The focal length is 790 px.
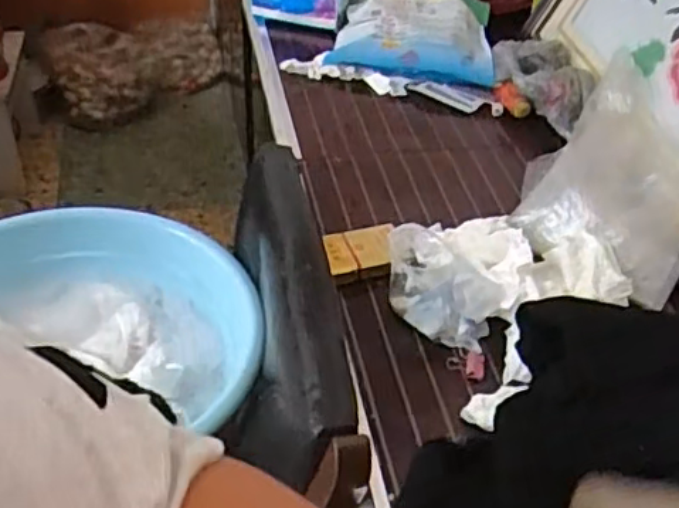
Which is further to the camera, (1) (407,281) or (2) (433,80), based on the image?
(2) (433,80)

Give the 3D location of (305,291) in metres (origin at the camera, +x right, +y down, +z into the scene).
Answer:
(-0.028, 0.032, 0.663)

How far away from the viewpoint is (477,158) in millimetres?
941

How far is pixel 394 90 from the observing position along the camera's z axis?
3.549 ft

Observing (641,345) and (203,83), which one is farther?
(203,83)

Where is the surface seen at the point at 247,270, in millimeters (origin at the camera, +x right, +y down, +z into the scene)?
(-101, 18, 867)

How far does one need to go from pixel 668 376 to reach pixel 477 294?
0.279m

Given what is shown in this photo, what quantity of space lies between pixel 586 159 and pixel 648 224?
97mm

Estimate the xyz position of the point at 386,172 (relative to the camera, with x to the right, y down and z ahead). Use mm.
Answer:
(59, -102, 983)

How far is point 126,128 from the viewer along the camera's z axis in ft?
8.434

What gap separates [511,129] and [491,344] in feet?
1.307

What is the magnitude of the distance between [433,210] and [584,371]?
1.683ft

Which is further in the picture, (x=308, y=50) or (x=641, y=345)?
(x=308, y=50)

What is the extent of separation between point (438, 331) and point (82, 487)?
1.682ft

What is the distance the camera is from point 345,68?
1081 mm

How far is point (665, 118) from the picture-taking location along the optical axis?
2.926 feet

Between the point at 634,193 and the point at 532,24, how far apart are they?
41.9 cm

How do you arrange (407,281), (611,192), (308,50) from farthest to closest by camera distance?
(308,50) > (611,192) > (407,281)

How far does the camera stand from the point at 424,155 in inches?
37.94

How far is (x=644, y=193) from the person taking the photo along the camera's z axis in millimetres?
835

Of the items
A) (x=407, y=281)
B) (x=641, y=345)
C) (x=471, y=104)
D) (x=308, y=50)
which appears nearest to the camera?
(x=641, y=345)

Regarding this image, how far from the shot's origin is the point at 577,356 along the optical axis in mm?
463

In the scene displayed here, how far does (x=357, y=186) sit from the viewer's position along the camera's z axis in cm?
98.3
